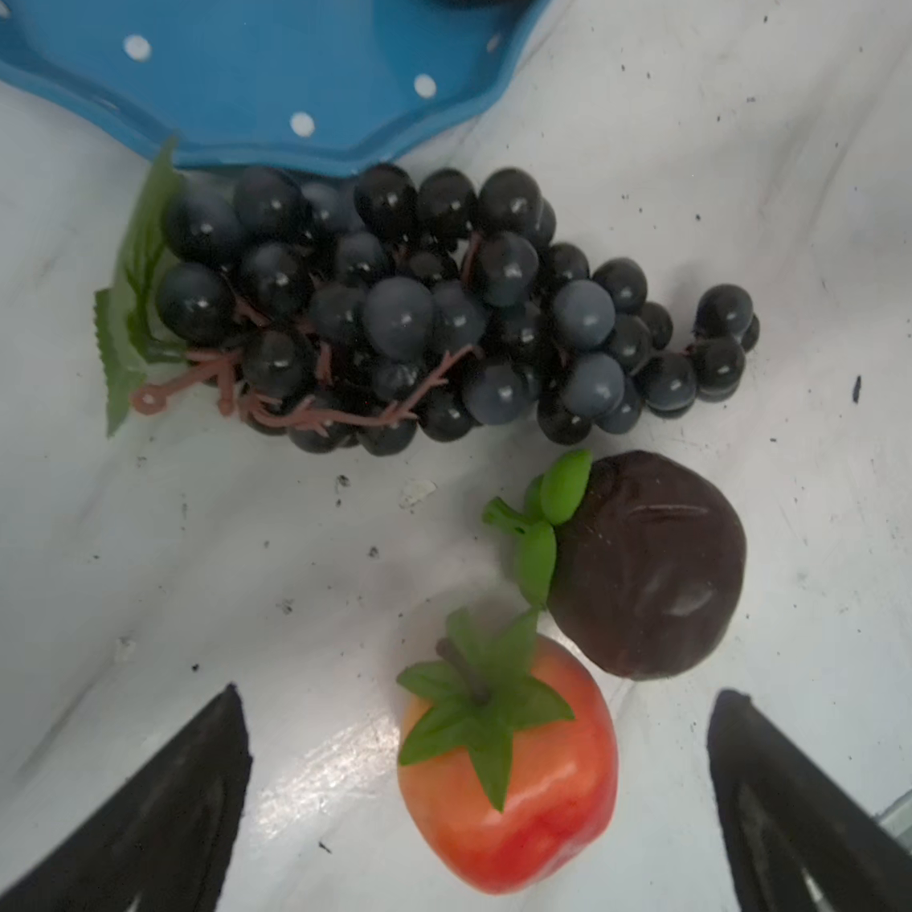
**Suppose the frame were flipped horizontally; would the strawberry at x=509, y=782 then be rightward of the dark brown-purple fruit at x=652, y=566?**
Yes.

**To push the strawberry at x=509, y=782 away from the dark brown-purple fruit at x=652, y=566, which side of the strawberry at x=509, y=782 does my hand go on, left or right, from the camera's view?**
Right.

**If the photo is trimmed a little at a time from the bottom, which of the dark brown-purple fruit at x=652, y=566 or the strawberry at x=509, y=782 gets cut off first?**
The strawberry.

